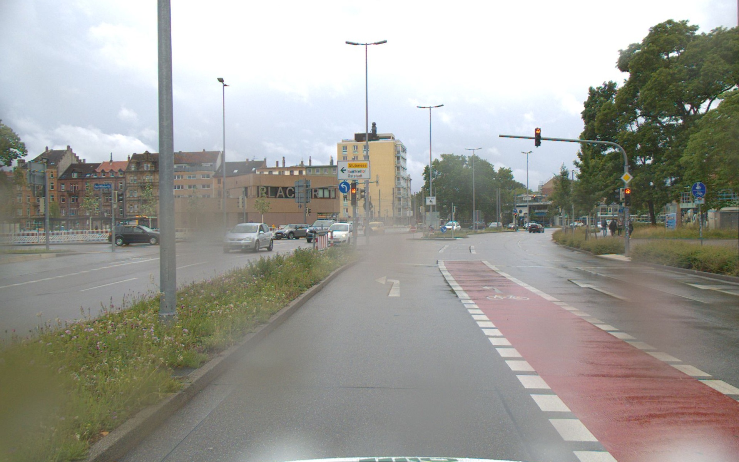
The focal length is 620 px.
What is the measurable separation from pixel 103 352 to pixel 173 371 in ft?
4.91

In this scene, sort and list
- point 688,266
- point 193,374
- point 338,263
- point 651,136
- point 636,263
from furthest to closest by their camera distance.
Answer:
point 651,136 → point 636,263 → point 688,266 → point 338,263 → point 193,374

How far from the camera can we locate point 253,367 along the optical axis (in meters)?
6.73

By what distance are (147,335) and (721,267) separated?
713 inches

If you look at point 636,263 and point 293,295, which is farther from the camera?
point 636,263

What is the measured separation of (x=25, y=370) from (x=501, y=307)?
821cm

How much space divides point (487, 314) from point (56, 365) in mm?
6881

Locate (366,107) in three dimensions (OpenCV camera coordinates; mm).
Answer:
(-571, -7252, 39498)

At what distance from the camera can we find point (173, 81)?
8068mm

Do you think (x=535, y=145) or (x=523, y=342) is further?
(x=535, y=145)

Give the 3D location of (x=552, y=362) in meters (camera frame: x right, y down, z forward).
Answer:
(2.00, 1.45, 7.01)

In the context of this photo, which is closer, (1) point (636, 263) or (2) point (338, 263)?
(2) point (338, 263)

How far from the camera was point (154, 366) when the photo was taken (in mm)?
5918

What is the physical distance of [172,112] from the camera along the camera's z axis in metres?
8.02

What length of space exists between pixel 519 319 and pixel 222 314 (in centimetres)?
490

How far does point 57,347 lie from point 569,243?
132 ft

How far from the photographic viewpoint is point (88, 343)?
667 cm

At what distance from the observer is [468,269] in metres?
21.3

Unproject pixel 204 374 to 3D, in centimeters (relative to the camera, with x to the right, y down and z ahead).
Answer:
(-163, 134, 593)

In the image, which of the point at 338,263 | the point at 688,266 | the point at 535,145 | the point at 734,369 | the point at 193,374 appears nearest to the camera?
the point at 193,374

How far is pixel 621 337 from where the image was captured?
8.65m

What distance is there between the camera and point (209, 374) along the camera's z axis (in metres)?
5.98

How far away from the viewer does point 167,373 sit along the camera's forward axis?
521 centimetres
